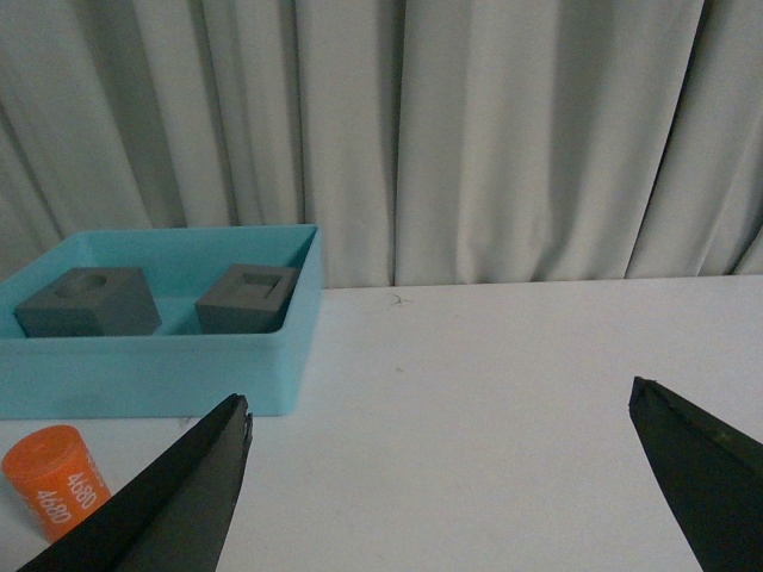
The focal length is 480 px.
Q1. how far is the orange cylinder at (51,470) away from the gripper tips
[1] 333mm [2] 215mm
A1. [1] 333mm

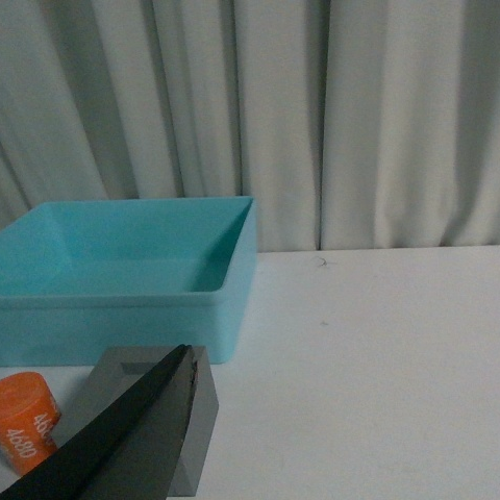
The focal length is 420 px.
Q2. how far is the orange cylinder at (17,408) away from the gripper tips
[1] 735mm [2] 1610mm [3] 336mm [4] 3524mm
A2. [3] 336mm

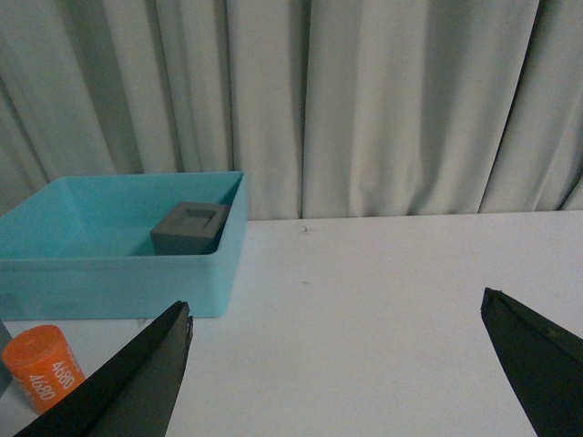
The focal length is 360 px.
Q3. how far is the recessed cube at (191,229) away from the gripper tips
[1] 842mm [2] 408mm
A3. [2] 408mm

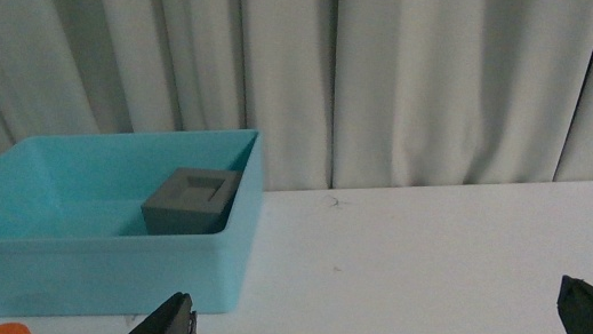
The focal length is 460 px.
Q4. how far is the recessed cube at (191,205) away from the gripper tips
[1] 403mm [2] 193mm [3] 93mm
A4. [1] 403mm

